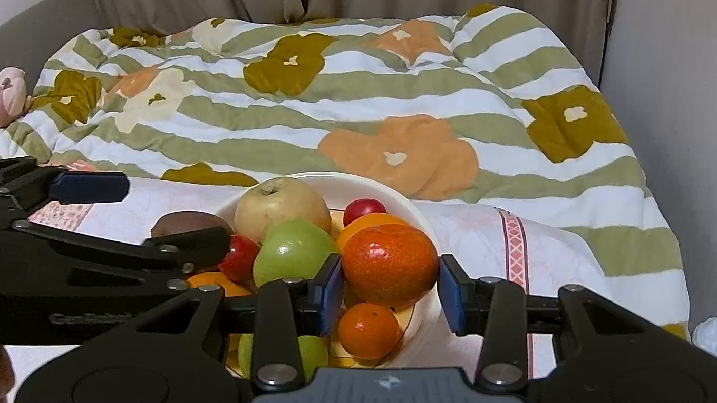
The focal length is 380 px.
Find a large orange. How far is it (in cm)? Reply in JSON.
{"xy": [389, 263], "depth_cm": 12.9}
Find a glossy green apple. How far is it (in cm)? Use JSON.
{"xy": [295, 249], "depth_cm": 20.5}
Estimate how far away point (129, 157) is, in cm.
74.3
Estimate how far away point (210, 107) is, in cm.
83.0
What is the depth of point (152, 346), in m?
0.057
